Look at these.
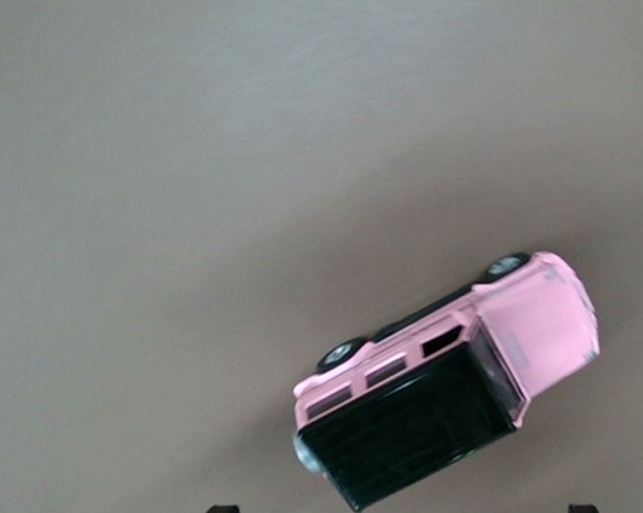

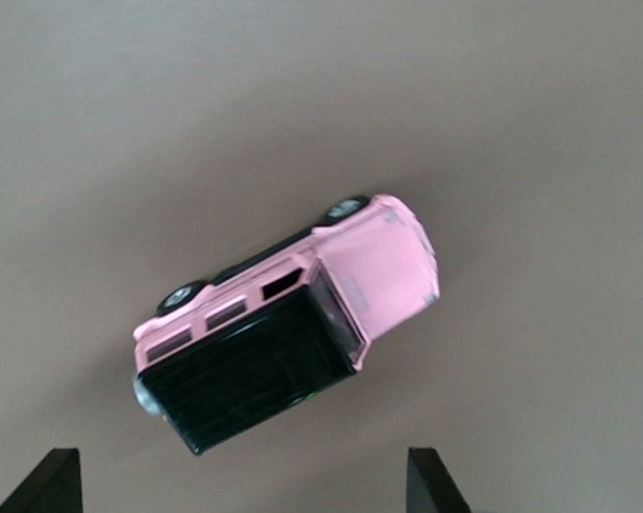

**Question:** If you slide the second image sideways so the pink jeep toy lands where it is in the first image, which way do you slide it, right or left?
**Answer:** right

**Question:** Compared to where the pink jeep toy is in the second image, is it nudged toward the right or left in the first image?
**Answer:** right

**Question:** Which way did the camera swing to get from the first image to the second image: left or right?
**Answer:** right

